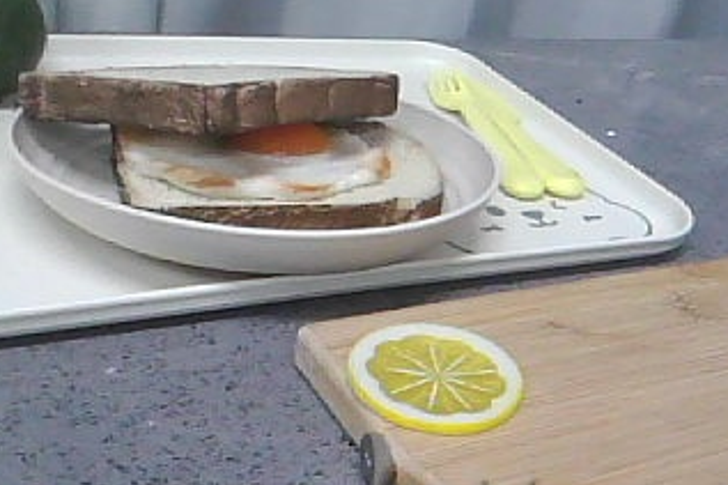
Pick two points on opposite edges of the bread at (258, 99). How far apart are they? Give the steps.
Physical size: about 15.0 cm
Opposite edges: (19, 99), (396, 99)
Size in pixels = 396 - 19 = 377 px
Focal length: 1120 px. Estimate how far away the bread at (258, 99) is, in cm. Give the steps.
Depth = focal length * physical size / size in pixels = 1120 * 15.0 / 377 = 44.6 cm
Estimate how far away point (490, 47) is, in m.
0.757
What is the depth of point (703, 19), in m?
0.915
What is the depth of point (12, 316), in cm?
36.3
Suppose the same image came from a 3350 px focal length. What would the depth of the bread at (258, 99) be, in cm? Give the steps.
Depth = focal length * physical size / size in pixels = 3350 * 15.0 / 377 = 133.3 cm
